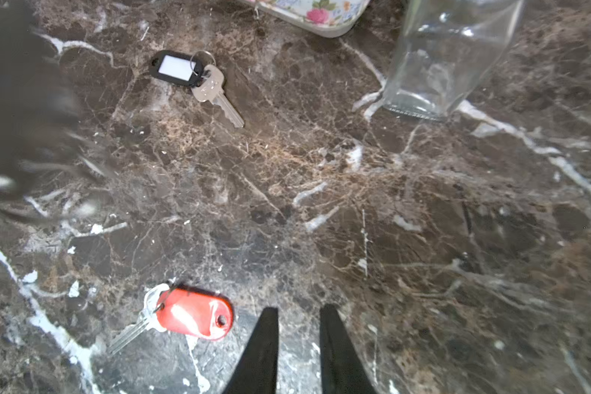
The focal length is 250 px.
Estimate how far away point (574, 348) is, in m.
0.12
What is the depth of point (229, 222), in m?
0.16
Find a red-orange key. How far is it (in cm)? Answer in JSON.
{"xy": [193, 313], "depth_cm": 15.0}
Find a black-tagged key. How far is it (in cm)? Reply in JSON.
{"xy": [173, 66], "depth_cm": 18.9}
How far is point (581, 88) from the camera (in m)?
0.14
